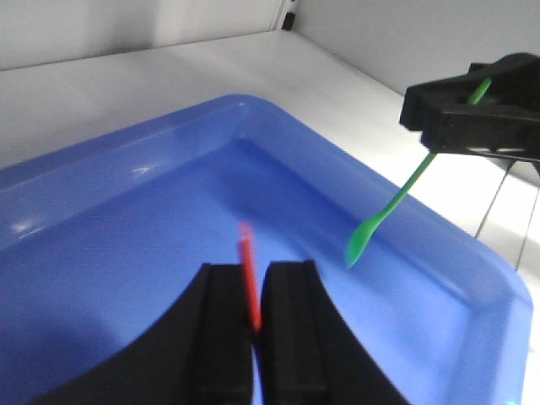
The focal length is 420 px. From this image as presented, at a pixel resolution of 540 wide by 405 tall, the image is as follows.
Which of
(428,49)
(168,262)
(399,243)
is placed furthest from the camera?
(428,49)

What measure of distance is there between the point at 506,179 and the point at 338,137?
8.12 inches

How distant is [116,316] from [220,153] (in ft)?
0.504

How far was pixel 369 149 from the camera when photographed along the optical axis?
16.32 inches

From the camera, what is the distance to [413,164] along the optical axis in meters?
0.422

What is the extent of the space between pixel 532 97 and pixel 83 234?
0.237 metres

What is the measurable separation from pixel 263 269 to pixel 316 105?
25.5 centimetres

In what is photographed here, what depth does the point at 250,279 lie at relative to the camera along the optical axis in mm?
98

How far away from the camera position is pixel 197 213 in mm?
266

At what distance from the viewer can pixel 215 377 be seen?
0.226ft

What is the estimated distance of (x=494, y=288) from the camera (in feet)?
0.892

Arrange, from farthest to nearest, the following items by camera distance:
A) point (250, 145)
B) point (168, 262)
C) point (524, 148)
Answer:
point (250, 145) → point (168, 262) → point (524, 148)

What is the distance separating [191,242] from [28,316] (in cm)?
9.0

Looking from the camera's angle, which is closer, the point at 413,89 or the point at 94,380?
the point at 94,380

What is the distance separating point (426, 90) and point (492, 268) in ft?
0.471

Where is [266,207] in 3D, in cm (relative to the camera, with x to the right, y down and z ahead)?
(0.4, 1.7, 29.2)

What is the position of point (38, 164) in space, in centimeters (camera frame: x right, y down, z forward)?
(-11.5, -1.0, 21.8)

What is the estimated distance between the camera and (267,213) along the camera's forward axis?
0.287 m

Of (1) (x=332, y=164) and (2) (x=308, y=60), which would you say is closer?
(1) (x=332, y=164)

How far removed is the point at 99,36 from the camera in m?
0.386

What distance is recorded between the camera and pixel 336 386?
0.066m

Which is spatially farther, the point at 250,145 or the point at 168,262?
the point at 250,145

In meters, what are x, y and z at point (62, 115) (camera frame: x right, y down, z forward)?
(-0.145, -0.050, 0.307)
